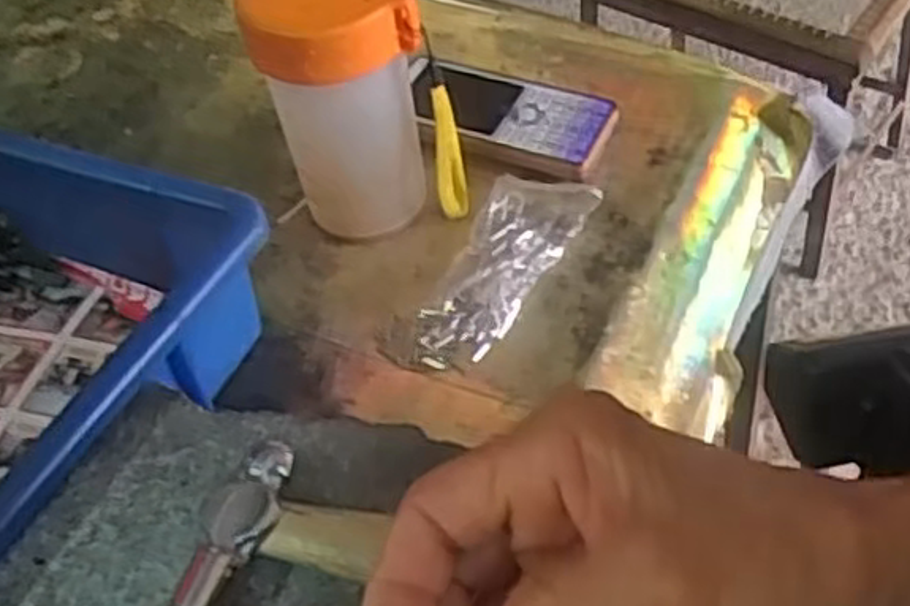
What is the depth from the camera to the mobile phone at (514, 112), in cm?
55.9
